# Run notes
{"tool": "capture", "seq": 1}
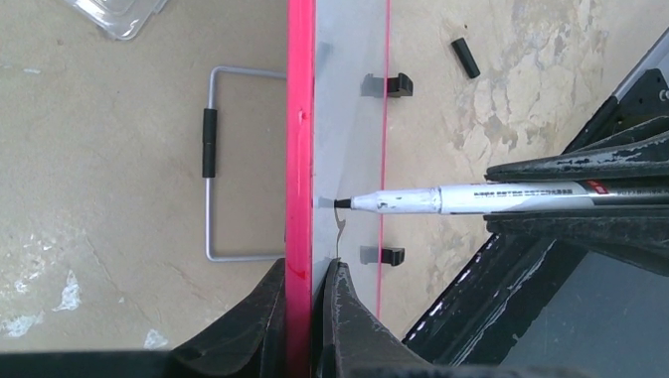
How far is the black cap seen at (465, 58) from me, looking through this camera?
The camera is 411 mm from the black cap seen at (465, 58).
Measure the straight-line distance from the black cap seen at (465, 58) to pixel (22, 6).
Close to 356 mm.
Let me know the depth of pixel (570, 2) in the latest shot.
The depth is 468 mm.
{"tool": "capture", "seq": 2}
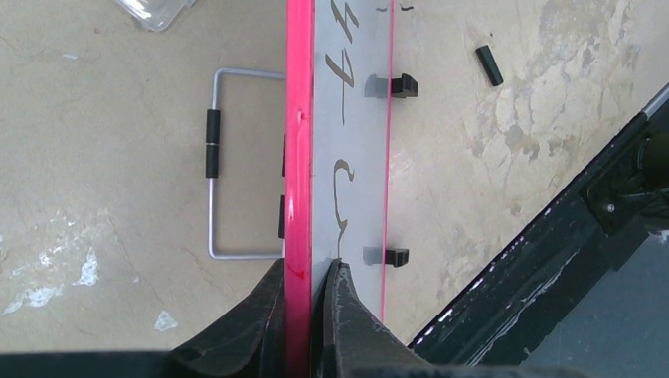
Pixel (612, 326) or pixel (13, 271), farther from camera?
Pixel (612, 326) is more distant.
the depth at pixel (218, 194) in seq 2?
I'd say 346 mm.
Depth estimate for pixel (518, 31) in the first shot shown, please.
It's 444 mm away.
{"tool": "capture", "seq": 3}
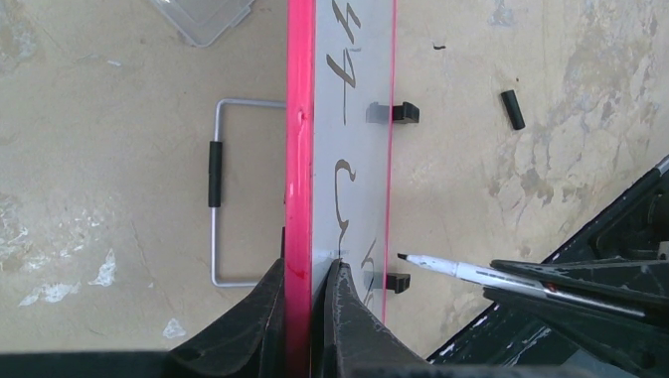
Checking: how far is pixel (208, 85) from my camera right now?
That's 339 mm.
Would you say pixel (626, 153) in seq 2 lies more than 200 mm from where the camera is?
yes
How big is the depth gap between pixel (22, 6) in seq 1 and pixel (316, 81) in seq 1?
I'd say 178 mm.
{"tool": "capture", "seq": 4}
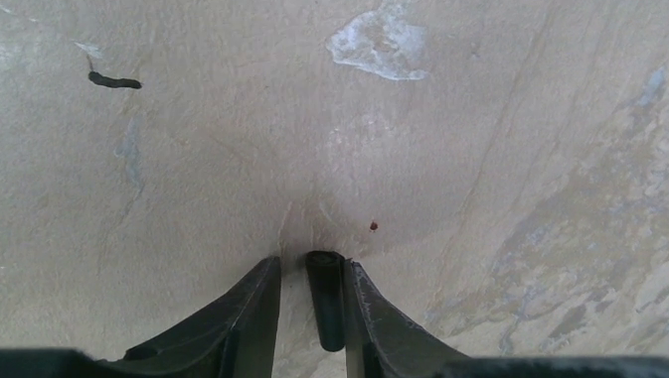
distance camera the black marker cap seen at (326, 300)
Around 152 mm.
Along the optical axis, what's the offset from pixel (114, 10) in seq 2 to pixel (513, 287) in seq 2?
About 133 mm further away.
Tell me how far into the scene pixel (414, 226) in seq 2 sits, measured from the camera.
407 mm from the camera.
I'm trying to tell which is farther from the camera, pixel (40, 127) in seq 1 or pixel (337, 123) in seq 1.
That's pixel (40, 127) in seq 1.
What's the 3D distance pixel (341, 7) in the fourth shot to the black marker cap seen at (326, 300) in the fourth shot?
My estimate is 96 mm.
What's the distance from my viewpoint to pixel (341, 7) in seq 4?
Approximately 123 mm.
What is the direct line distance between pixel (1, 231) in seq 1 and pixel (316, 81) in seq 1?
Somewhere around 293 mm.
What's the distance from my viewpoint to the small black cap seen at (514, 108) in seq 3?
Around 423 mm.
